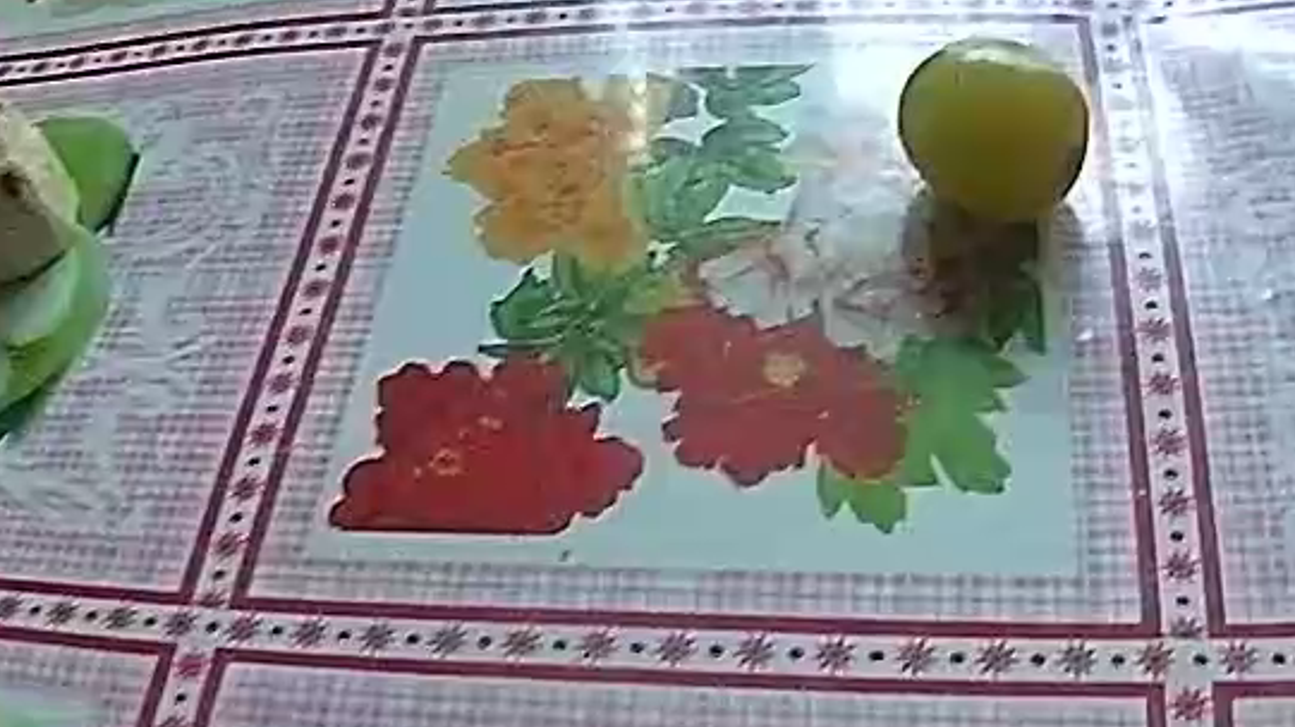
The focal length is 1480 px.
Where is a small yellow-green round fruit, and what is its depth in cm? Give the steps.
Pixel: (989, 113)
Opposite edges: (911, 78), (1075, 176)
Span in the image = √((1075 − 911)² + (176 − 78)²) = 191 px
Actual span ≈ 2.6 cm
Depth = focal length × actual span / span in the image = 1480 × 2.6 / 191 = 20.1 cm
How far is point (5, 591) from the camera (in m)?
0.199
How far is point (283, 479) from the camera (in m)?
0.202
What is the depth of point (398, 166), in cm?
23.7
